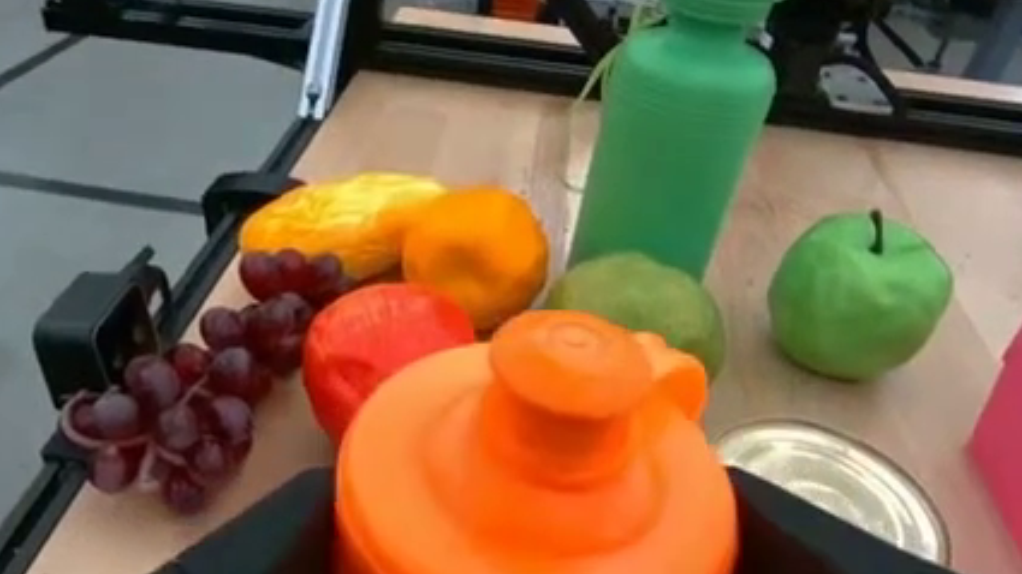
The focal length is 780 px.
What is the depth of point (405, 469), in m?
0.089
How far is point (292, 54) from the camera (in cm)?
70.9
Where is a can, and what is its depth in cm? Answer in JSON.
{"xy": [828, 467], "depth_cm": 28.5}
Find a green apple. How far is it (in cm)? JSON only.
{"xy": [859, 289], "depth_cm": 34.9}
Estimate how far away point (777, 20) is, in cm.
61.1
